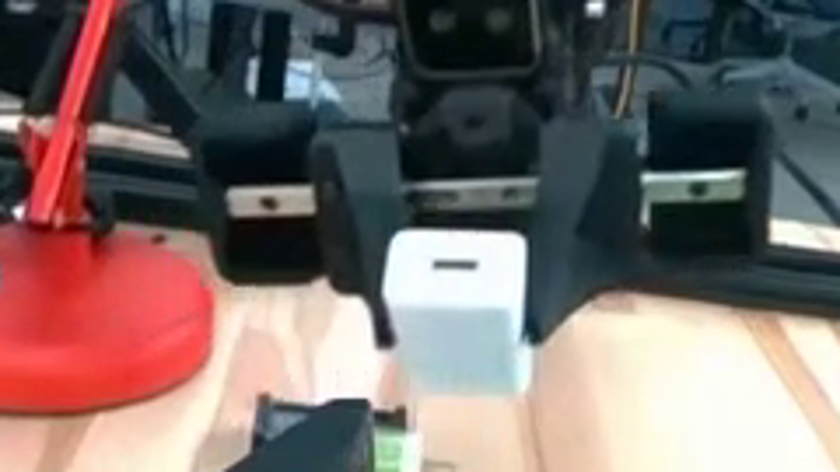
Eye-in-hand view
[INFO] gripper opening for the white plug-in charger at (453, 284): 34 millimeters.
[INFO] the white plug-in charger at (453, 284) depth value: 291 millimeters.
